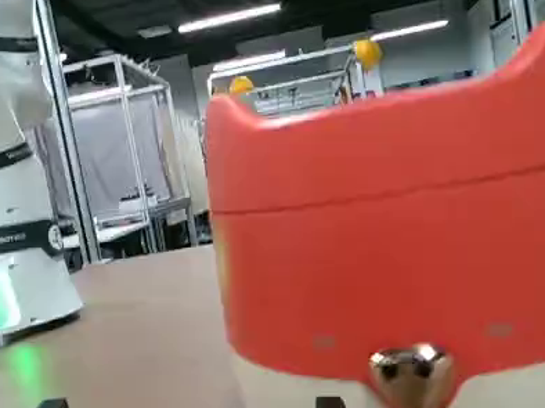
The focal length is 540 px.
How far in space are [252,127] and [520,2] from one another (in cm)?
130.0

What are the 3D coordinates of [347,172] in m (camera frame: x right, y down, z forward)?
(0.024, -0.010, 0.176)

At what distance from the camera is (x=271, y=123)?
191mm

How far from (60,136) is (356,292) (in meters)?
1.318

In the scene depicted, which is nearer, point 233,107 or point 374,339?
point 374,339

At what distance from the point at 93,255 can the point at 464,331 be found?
1.328 meters

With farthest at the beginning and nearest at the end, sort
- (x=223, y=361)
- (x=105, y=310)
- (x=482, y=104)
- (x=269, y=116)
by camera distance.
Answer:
(x=105, y=310), (x=223, y=361), (x=269, y=116), (x=482, y=104)

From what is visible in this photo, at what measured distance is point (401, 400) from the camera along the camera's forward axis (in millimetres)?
173

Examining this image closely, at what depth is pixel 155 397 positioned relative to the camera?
1.343 feet

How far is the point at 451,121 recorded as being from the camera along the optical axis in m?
0.169

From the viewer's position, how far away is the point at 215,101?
21.9 centimetres

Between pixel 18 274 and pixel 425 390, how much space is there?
632 mm

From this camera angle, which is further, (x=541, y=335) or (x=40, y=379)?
(x=40, y=379)

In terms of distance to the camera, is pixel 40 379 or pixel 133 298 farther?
pixel 133 298

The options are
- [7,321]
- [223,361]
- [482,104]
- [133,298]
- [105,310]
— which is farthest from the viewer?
[133,298]

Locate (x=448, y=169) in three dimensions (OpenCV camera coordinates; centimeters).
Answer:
(5.4, -1.1, 17.0)

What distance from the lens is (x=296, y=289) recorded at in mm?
191

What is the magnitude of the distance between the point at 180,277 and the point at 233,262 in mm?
750

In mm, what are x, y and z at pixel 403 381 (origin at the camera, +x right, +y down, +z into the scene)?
(41, 56, 171)

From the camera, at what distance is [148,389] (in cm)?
43.1

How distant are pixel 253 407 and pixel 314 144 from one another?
0.117m

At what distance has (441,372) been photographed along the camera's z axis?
0.557 ft

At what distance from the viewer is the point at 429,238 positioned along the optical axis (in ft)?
0.566
